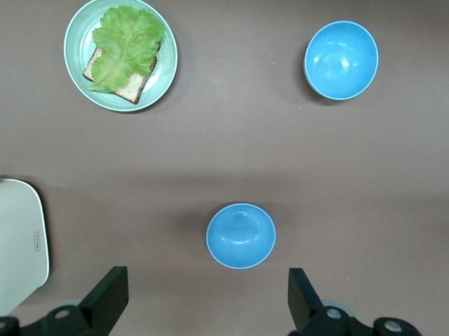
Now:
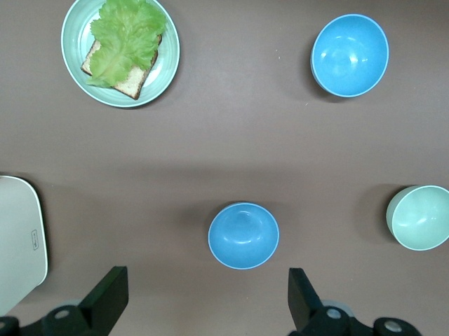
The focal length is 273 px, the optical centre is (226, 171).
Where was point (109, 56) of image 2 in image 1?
[110, 62]
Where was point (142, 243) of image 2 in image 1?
[142, 244]
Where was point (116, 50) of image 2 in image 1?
[117, 57]
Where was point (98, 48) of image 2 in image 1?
[99, 55]
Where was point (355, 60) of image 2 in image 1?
[346, 64]
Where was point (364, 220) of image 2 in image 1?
[359, 219]
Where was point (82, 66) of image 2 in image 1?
[84, 73]
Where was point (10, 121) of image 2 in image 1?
[13, 126]
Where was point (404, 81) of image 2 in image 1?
[394, 84]
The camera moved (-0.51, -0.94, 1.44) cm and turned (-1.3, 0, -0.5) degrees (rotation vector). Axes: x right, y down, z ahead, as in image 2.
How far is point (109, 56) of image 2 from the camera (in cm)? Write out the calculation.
Match in image 1: (110, 62)
Lens distortion: small
Corrected for the turn = (110, 62) rotated by (1.3, 0, 0.5) degrees = (110, 54)
Parallax in y = 54 - 56 = -2 px, too small to triangulate
Depth by eye: about 45.3 cm
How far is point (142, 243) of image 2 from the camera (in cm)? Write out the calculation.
Match in image 1: (142, 244)
Lens distortion: small
Corrected for the turn = (142, 244) rotated by (1.3, 0, 0.5) degrees = (142, 237)
Parallax in y = 237 - 243 = -6 px, too small to triangulate
Depth by eye: about 55.8 cm
